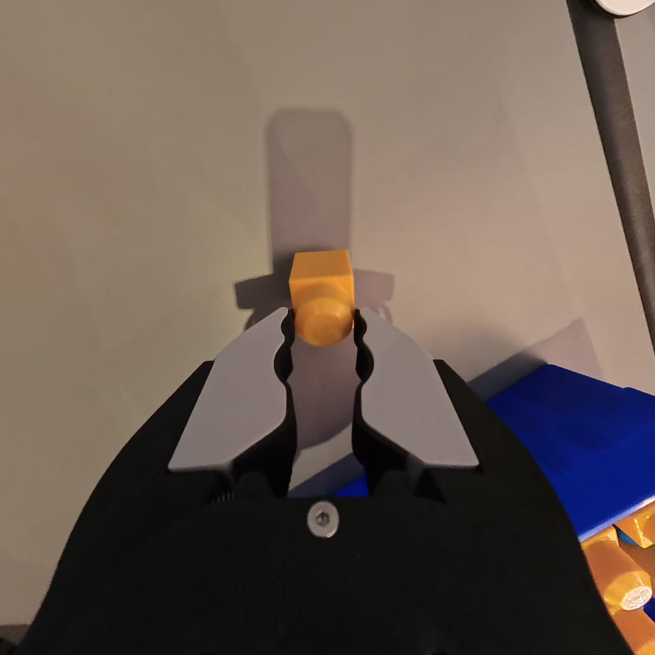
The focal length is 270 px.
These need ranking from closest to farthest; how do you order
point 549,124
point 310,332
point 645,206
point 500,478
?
point 500,478, point 310,332, point 549,124, point 645,206

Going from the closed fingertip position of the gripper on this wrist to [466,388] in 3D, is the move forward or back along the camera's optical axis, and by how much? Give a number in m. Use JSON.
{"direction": "back", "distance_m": 0.061}

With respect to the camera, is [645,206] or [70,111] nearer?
[70,111]

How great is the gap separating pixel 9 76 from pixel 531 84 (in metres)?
0.274

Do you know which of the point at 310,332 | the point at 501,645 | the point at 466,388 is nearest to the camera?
the point at 501,645

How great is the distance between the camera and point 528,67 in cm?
15.8

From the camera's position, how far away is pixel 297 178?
0.160m

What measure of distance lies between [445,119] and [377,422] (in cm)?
18.0

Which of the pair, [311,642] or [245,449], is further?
[245,449]

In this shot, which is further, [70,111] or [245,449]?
[70,111]

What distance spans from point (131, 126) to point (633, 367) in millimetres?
393

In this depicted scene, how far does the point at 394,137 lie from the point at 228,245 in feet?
0.381

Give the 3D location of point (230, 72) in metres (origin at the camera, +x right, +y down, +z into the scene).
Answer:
(-0.050, -0.132, 0.142)

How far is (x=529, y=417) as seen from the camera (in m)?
0.184

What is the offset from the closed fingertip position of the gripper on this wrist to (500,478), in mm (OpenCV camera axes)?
(40, 40, -85)

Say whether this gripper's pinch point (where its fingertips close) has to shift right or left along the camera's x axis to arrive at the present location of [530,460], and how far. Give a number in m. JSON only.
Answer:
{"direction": "right", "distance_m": 0.049}

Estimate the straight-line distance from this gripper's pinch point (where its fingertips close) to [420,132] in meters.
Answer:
0.122

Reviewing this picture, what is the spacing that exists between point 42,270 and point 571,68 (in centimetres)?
32.7

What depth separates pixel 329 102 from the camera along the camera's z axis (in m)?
0.151

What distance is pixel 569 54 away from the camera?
0.520 feet

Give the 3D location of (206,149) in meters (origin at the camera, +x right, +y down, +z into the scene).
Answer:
(-0.066, -0.097, 0.150)

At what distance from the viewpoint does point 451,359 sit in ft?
0.678

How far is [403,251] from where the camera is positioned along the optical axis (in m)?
0.180

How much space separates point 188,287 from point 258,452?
135 mm

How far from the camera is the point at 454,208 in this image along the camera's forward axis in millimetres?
176

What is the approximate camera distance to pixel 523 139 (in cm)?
16.9

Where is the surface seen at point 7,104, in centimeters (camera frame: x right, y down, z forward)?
(-15.7, -10.9, 13.4)
